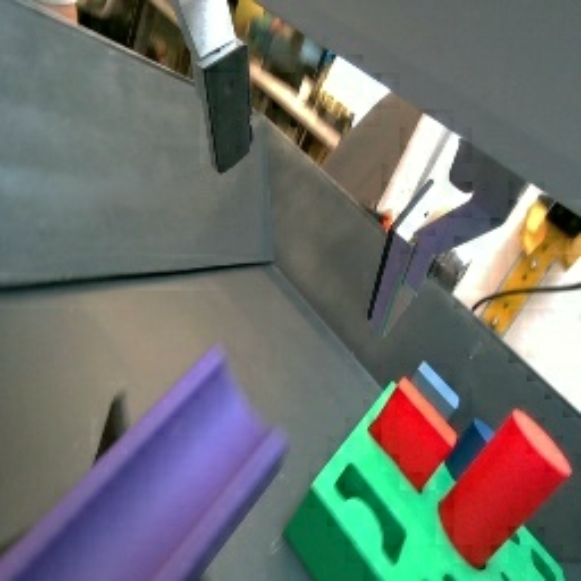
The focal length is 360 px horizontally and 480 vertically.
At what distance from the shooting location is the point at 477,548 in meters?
0.304

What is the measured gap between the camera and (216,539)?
160 mm

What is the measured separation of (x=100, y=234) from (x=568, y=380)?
2.075 ft

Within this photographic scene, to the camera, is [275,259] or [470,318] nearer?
[470,318]

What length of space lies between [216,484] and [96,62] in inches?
15.25

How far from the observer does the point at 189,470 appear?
183 millimetres

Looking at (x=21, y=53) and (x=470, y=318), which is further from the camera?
(x=470, y=318)

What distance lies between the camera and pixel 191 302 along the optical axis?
1.435 ft

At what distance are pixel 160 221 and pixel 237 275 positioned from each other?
139mm

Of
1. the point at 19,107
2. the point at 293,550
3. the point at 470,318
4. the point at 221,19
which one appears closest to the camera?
the point at 221,19

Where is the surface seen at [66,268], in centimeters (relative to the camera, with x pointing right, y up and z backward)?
(-21.2, 1.6, -34.3)

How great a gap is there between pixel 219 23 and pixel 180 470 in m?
0.157

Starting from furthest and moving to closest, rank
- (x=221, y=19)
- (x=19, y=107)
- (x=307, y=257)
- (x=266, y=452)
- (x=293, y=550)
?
(x=307, y=257) → (x=19, y=107) → (x=293, y=550) → (x=266, y=452) → (x=221, y=19)

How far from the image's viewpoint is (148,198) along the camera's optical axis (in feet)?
1.411

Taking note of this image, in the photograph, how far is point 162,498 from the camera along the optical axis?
17.6 cm

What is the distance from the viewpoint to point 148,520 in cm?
17.2

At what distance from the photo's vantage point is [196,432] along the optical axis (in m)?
0.189

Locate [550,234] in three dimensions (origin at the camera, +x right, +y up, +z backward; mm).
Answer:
(373, 58, -491)

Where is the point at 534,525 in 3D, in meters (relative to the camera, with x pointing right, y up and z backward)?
(0.323, -0.228, -0.453)

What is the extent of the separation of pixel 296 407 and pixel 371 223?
27.2 cm

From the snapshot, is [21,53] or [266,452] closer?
[266,452]

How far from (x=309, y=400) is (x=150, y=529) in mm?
282

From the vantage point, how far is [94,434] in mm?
265
